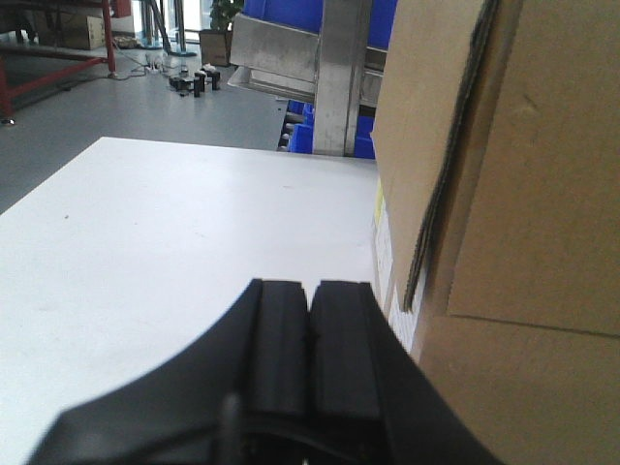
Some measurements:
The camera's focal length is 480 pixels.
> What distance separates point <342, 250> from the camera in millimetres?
490
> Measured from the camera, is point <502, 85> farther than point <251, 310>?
Yes
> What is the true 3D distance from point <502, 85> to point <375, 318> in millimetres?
106
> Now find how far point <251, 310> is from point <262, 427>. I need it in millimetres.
30
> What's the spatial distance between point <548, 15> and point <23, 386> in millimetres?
344
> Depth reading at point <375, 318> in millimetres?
96
